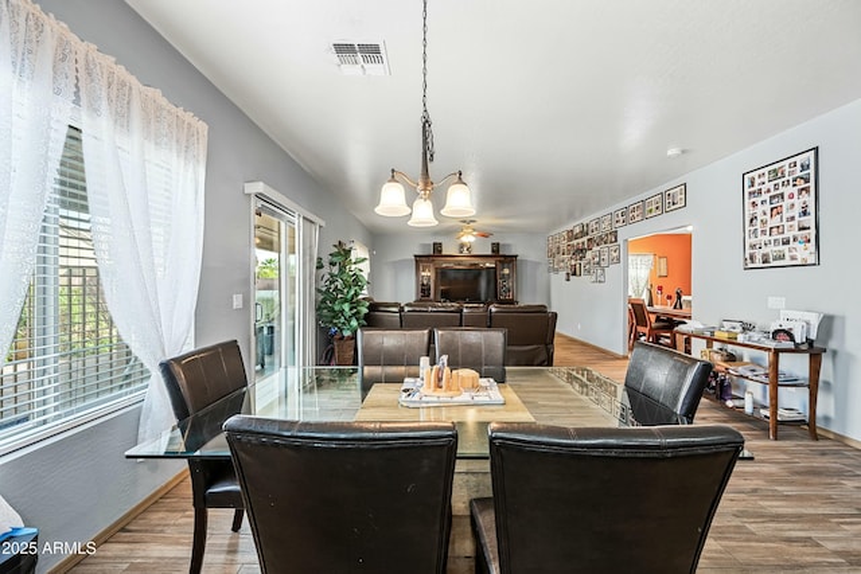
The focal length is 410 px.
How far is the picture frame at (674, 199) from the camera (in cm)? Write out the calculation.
Endpoints: (684, 183), (664, 212)
Physical size: about 43.1 cm
Size in the image = sqrt((684 - 664)^2 + (212 - 183)^2) = 35 px
Depth = focal length * physical size / size in the image = 410 * 43.1 / 35 = 504.9 cm
